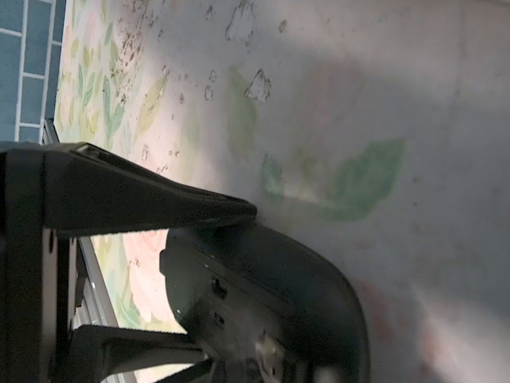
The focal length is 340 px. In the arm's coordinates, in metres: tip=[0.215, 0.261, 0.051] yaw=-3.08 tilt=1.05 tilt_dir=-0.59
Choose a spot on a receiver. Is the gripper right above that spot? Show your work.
Receiver: pixel (267, 350)
Going straight down, the gripper lands at: (282, 355)
Error right in the image: about -0.007 m
Error up in the image: about 0.000 m
Image right, in the arm's axes = (cos(yaw), sin(yaw)) = (cos(-3.08), sin(-3.08)) = (-0.998, -0.062)
Image up, in the arm's axes = (-sin(yaw), cos(yaw)) = (0.062, -0.998)
Move = error right * image right + error up * image up = -0.007 * (-0.998, -0.062) + 0.000 * (0.062, -0.998) = (0.007, 0.000) m
New position = tip + move = (0.215, 0.261) + (0.007, 0.000) = (0.222, 0.261) m
Distance to move = sqrt(0.007^2 + 0.000^2) = 0.007 m
Lined up (within 0.02 m)? 0.007 < 0.02, so yes
